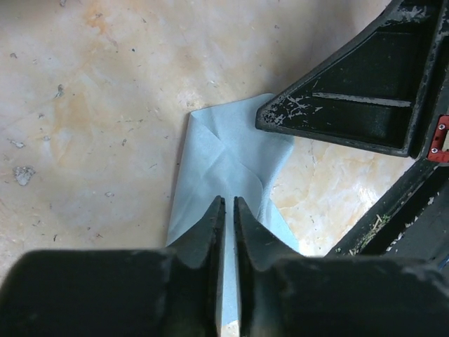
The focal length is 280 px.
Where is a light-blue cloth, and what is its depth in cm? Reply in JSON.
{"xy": [233, 159], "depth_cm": 16.8}
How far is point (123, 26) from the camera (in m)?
0.139
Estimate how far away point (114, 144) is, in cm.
14.3
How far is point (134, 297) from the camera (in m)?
0.032
